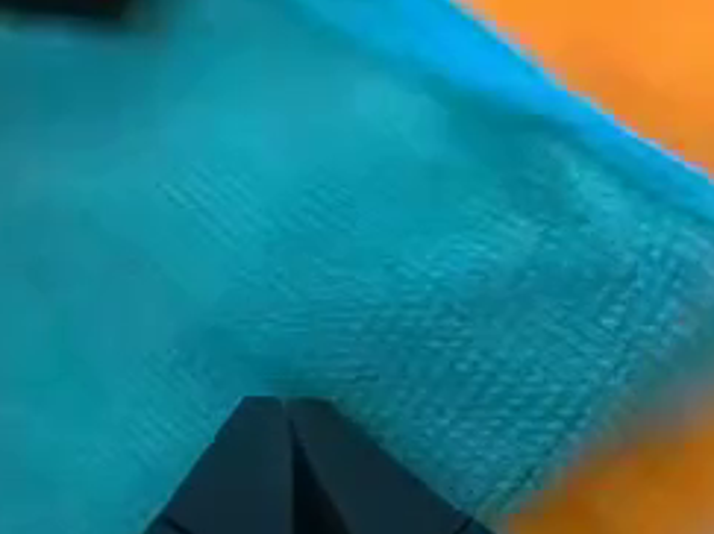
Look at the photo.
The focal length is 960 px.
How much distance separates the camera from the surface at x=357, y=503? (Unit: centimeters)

7.9 cm

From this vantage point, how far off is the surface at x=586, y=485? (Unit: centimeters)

12.5 cm

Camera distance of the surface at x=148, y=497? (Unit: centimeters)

12.9 cm

